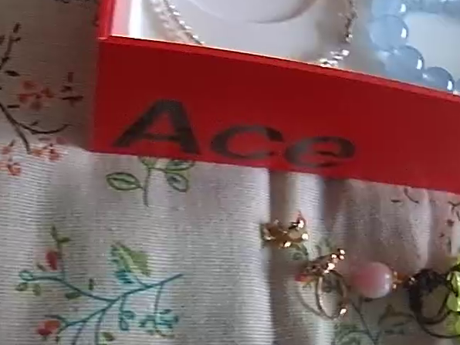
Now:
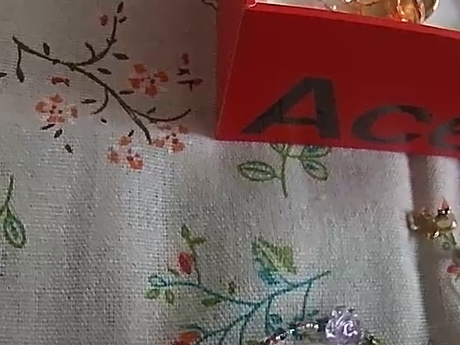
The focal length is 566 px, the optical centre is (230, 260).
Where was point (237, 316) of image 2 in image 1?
[94, 309]
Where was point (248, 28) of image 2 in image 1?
[103, 58]
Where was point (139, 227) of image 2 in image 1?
[13, 227]
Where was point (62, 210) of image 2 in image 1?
out of view
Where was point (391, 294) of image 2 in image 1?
[239, 297]
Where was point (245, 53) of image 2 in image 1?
[103, 79]
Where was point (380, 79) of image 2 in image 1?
[227, 104]
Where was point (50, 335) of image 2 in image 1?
out of view
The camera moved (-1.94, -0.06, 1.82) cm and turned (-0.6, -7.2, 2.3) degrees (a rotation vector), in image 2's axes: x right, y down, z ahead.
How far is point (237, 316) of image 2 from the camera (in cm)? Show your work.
In image 1: (94, 309)
Lens distortion: small
Without the rotation = (94, 309) rotated by (0.6, 7.2, -2.3) degrees = (169, 306)
Shift in x = 169 − 237 = -68 px
Pixels from centre = 169 − 230 = -61 px
Depth = (focal length × move right − pixels from centre × move ahead) ÷ shift = (566 × (-1.94) − (-61) × 1.82) ÷ (-68) = (-1098.04 − (-111.02)) ÷ (-68) = -987.02 ÷ (-68) = 14.5 cm
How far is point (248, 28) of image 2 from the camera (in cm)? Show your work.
In image 1: (103, 58)
Lens distortion: too large to triangulate
Depth by eye ≈ 10.7 cm
